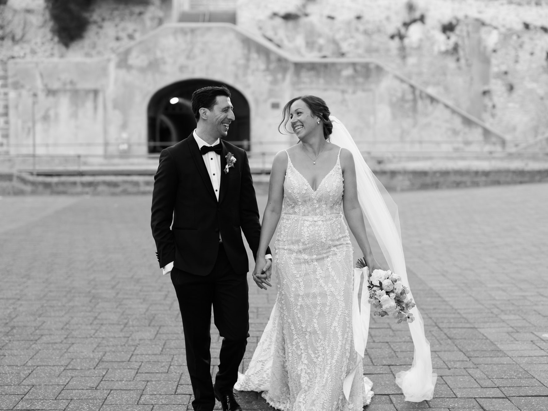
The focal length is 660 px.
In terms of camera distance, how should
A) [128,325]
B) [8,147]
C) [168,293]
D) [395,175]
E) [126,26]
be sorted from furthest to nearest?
[126,26] > [8,147] > [395,175] > [168,293] > [128,325]

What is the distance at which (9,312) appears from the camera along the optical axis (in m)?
6.32

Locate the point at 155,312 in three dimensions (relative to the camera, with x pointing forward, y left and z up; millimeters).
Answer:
(6332, 1128, -1025)

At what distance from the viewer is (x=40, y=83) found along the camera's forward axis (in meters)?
22.4

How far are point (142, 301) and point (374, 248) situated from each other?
173 inches

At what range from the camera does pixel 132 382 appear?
4476 mm

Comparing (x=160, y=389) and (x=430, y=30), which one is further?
(x=430, y=30)

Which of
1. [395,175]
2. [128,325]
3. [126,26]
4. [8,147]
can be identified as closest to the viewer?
[128,325]

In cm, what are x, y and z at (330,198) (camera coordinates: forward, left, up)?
(396, -34, 4)

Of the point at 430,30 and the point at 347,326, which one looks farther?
the point at 430,30

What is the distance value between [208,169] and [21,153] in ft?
67.6

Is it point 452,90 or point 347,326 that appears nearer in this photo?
point 347,326

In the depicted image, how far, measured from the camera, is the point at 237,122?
83.4 feet

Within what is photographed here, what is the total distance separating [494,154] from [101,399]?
20.4 meters

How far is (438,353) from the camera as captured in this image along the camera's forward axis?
5101 mm

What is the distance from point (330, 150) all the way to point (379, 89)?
19072 mm

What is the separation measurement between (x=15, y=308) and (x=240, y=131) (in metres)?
18.9

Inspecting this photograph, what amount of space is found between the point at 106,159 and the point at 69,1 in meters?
9.45

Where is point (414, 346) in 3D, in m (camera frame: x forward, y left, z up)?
(4.78, -1.01, -1.01)

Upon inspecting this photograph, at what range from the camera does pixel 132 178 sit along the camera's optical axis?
722 inches

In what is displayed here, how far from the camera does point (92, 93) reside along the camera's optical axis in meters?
22.4

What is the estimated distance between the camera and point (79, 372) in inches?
184

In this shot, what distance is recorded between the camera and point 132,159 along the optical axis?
873 inches
